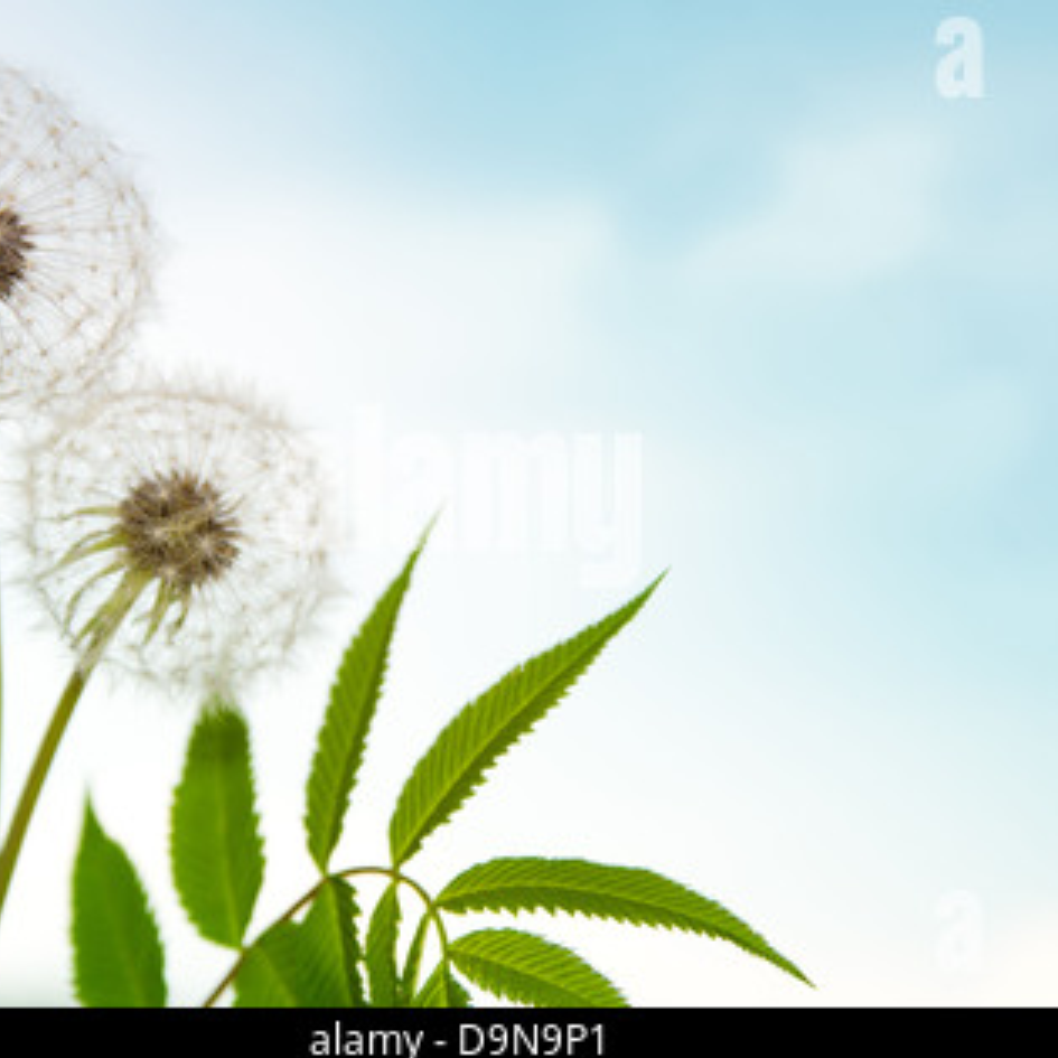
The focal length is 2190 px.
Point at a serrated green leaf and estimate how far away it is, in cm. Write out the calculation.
Pixel: (602, 898)
Endpoints: (451, 881), (804, 975)
Size in pixels = √((804 − 451)² + (975 − 881)²) = 365 px
Physical size ≈ 4.7 cm
Depth = focal length × physical size / size in pixels = 2190 × 4.7 / 365 = 28.2 cm
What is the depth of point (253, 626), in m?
0.383
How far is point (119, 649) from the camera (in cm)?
36.3
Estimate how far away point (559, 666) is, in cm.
27.9
